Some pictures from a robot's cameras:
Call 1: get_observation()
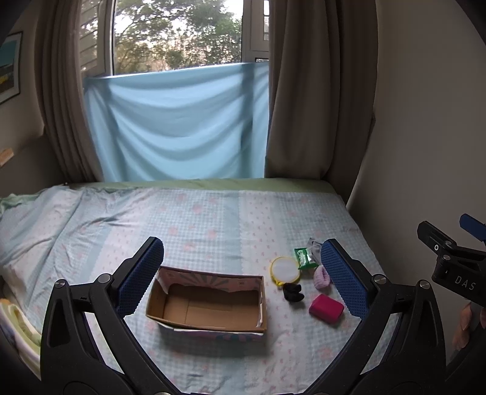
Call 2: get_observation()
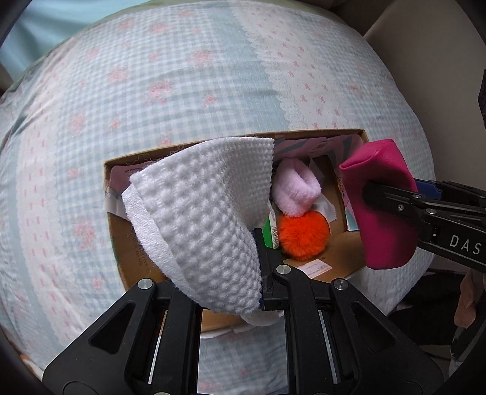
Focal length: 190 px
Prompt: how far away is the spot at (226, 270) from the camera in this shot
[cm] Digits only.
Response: 6.6

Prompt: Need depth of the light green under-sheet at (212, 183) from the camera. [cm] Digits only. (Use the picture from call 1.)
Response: 111.7

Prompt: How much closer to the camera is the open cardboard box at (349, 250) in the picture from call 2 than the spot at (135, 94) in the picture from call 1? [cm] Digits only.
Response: 70.8

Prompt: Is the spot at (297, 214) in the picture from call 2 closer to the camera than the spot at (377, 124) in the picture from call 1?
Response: yes

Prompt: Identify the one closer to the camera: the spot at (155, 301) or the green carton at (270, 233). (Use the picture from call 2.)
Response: spot at (155, 301)

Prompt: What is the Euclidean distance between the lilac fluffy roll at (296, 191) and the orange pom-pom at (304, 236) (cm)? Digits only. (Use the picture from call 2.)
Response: 5.8

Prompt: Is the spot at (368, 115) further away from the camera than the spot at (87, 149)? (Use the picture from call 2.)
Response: yes

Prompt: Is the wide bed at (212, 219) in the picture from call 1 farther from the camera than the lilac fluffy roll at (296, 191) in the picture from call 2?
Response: yes

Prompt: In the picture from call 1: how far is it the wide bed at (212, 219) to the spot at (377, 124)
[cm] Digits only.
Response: 97.8

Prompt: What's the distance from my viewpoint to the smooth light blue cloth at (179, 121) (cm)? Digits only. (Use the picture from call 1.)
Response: 105.0

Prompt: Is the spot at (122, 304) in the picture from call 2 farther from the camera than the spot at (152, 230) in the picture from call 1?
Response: no

